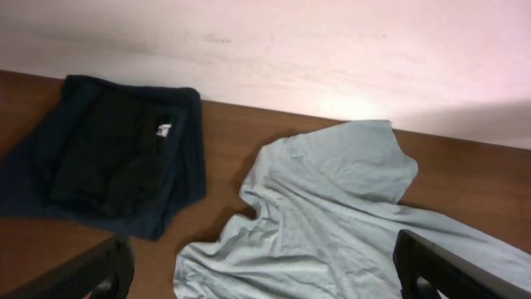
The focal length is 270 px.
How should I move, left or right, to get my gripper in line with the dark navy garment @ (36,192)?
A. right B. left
B
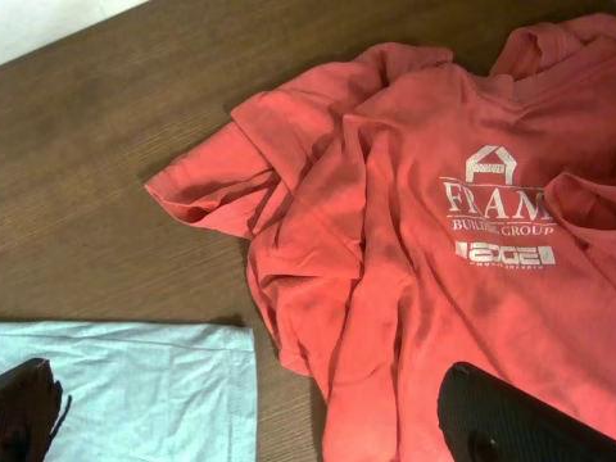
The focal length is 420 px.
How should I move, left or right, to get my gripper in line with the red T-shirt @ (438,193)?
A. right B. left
A
